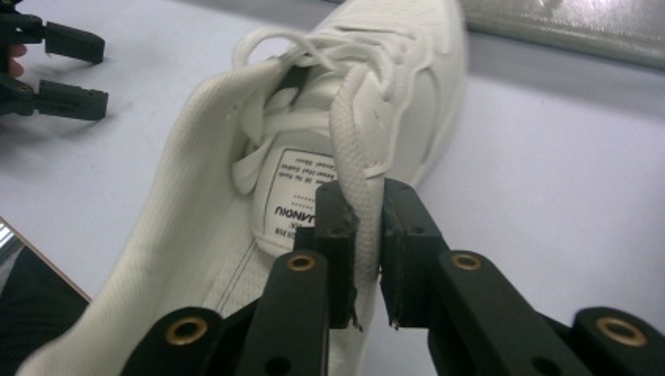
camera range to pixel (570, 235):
17 cm.
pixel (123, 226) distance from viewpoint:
21 cm.
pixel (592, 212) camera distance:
17 cm.
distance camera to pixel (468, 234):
17 cm.
